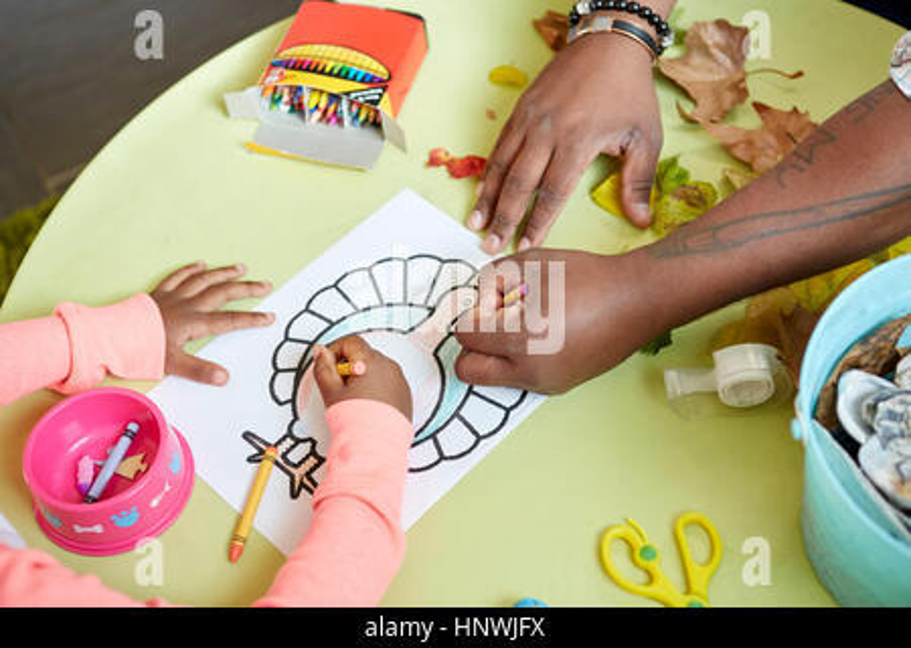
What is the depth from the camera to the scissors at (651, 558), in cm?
62.7
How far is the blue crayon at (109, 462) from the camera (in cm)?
66.0
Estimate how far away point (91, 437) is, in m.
0.66
